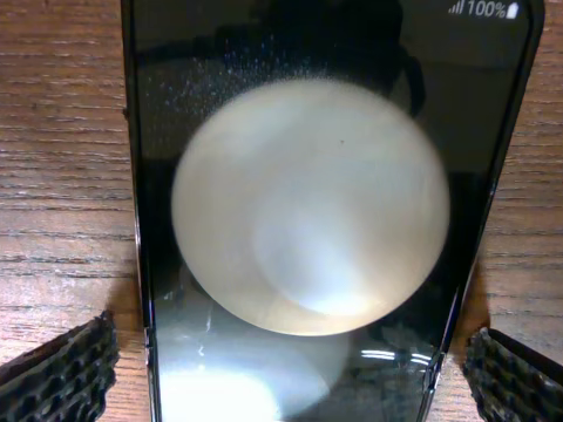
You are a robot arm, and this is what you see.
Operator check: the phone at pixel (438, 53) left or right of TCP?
right
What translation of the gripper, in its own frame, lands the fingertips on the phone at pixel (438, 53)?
right 2.7cm, then up 6.8cm, then forward 0.7cm
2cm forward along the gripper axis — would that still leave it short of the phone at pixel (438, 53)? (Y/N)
N
